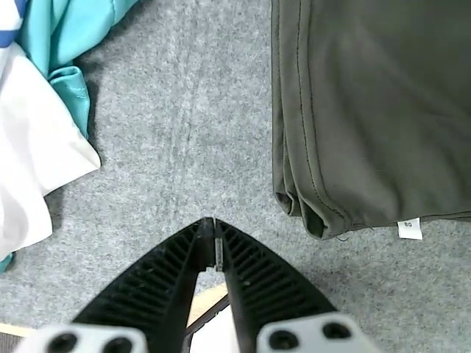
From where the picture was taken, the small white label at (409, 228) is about 230 mm away.
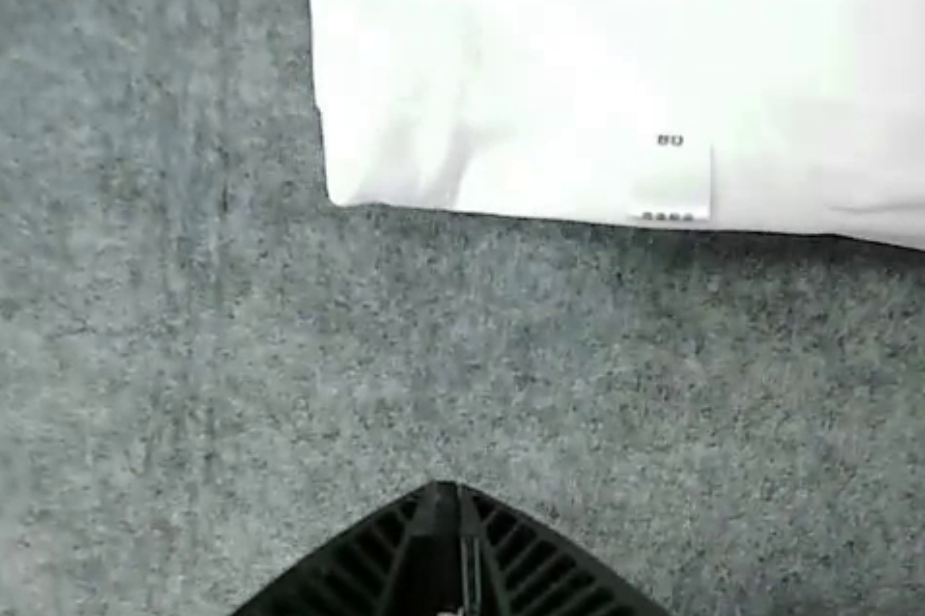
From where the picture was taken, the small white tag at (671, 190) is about 162 mm away.
